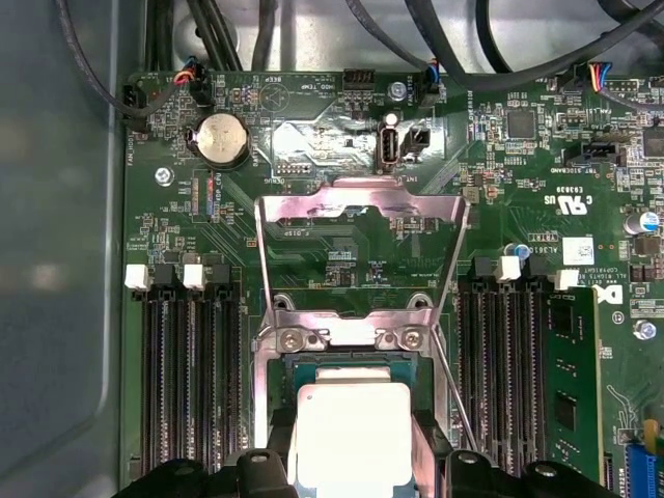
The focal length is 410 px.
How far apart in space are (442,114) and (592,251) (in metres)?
0.084

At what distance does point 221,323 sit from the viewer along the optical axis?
16.0 cm

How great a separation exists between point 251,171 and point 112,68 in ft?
0.216

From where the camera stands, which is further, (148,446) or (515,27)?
(515,27)

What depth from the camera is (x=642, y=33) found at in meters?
0.173

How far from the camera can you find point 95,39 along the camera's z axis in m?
0.149

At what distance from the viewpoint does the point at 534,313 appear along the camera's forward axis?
0.527ft

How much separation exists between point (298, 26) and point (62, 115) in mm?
106

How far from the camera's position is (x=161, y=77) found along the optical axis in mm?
167

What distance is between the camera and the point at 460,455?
4.26 inches

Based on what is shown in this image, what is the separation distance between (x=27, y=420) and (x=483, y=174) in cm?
17.6

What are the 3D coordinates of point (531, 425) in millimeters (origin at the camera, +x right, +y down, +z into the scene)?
(79, 68, 160)

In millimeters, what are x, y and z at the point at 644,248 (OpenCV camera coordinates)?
(129, -2, 166)

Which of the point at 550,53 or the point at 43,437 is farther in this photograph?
the point at 550,53

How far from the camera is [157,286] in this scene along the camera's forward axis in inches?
5.91

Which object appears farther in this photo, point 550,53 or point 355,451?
point 550,53

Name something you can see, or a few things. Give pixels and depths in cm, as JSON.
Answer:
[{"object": "green memory stick", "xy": [571, 385], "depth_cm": 14.5}, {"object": "cpu", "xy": [353, 430], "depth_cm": 14.8}]

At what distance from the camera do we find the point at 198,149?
16.2cm
